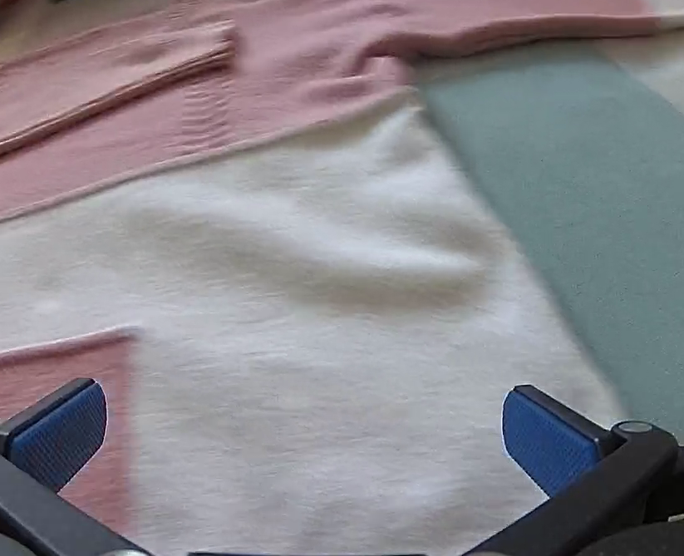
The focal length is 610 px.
1. Estimate the camera's range to point (100, 74). Tell me briefly.
About 39.5 cm from the camera.
2. what depth is point (358, 105) at
Tell me briefly.
29.3 cm.
3. How far away does point (573, 100) sit from the point where this was shot? Tell me briefly.
Maybe 28.3 cm.
4. Tell me the depth offset from point (105, 553) to point (440, 86). Tell me briefly.
By about 25.2 cm.
5. Give me the depth of point (432, 440). Tell me briefly.
Roughly 17.2 cm from the viewpoint.
6. What is the depth value of point (518, 312)? Tell me briefly.
It's 19.5 cm away.
